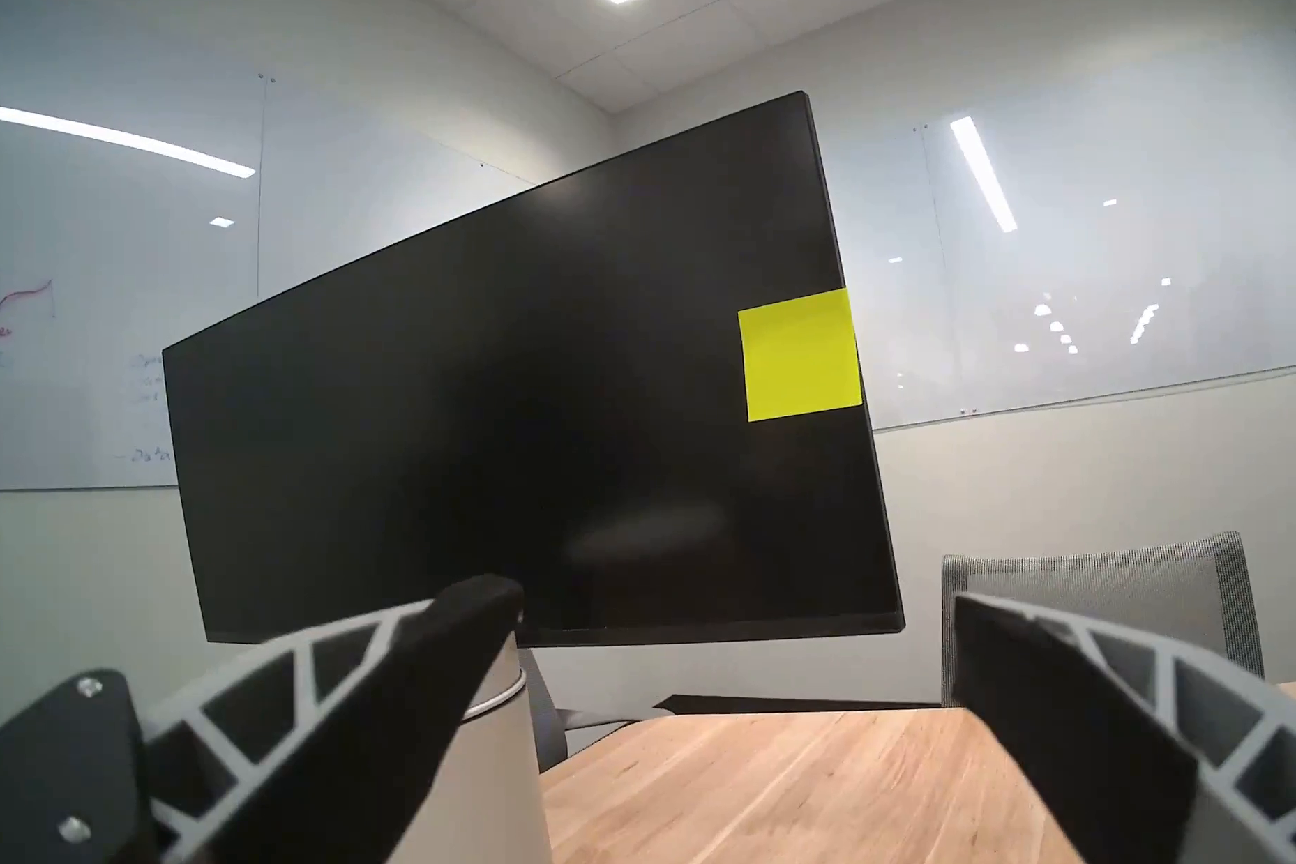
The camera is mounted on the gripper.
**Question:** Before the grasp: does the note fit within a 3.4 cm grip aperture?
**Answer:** Nope.

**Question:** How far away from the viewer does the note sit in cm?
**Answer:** 43.9

